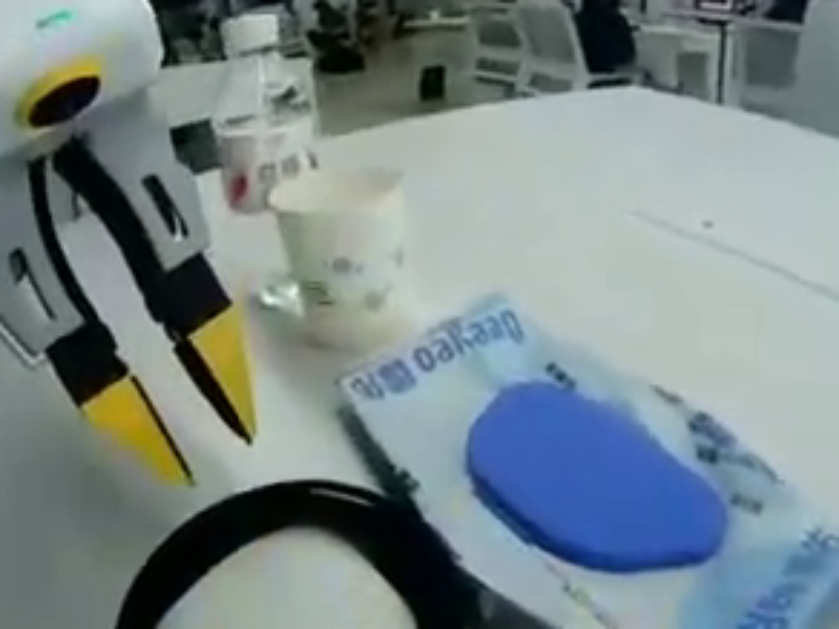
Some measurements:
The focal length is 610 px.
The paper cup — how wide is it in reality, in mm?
approx. 66 millimeters
